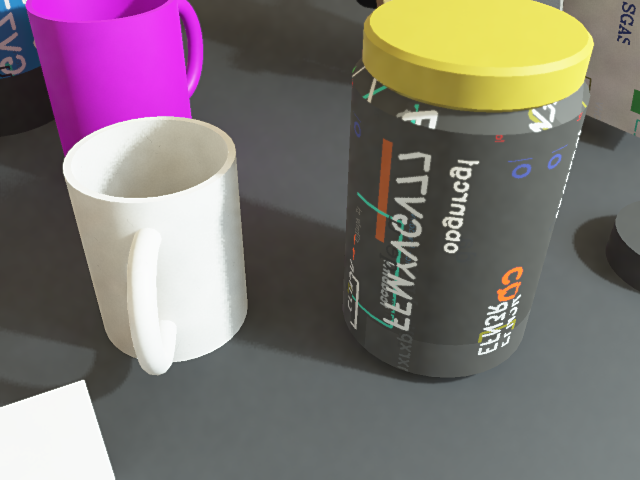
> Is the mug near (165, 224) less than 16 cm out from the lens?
Nope.
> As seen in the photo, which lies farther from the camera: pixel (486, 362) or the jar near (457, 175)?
Pixel (486, 362).
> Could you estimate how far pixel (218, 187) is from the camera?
Around 25.3 cm.
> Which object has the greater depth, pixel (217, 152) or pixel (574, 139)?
Pixel (217, 152).
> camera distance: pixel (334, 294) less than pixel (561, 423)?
Nope.
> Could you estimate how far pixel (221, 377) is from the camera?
Around 28.4 cm.
